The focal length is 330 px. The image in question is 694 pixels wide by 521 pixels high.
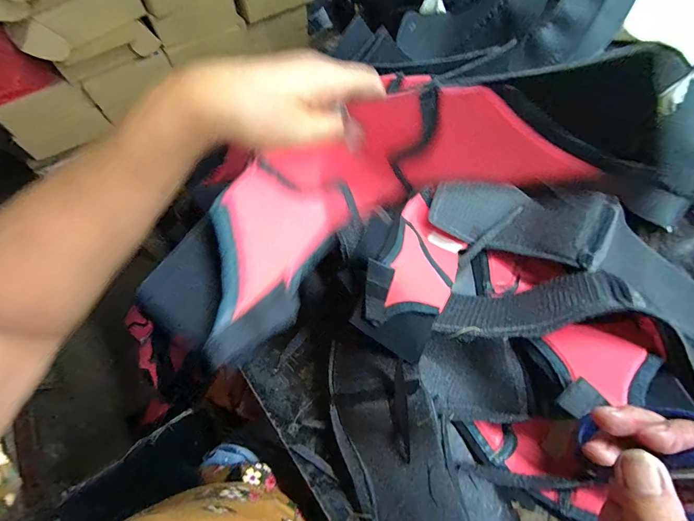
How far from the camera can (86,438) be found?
105.6 centimetres

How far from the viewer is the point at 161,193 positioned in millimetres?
218

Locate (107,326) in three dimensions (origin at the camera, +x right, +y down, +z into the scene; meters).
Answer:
(-0.831, 0.229, 1.132)

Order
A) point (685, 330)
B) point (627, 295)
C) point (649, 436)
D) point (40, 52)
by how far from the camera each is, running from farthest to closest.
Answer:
point (40, 52), point (685, 330), point (627, 295), point (649, 436)

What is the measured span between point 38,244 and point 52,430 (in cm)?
124.6

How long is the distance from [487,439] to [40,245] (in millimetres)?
414

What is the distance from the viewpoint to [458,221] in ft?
1.407

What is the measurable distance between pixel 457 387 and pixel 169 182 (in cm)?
33.8

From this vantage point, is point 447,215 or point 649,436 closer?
point 649,436

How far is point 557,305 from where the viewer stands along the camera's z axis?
0.321 m

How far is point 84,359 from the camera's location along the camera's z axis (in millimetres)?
1107

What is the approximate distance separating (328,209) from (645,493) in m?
0.246

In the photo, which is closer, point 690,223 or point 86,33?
point 690,223

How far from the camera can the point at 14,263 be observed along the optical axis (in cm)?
19.8

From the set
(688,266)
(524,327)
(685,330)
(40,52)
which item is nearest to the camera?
(524,327)

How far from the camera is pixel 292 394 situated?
0.375 meters

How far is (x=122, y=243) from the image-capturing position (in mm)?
227

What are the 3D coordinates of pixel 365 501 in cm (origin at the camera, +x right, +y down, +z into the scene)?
(1.8, 23.5, 31.8)

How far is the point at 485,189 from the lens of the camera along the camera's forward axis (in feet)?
1.397

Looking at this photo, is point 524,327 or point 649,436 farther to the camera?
point 524,327

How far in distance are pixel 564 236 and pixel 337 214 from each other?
27.2cm

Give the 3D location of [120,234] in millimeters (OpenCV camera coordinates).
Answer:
(-152, -18, 220)

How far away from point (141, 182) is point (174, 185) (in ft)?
0.067
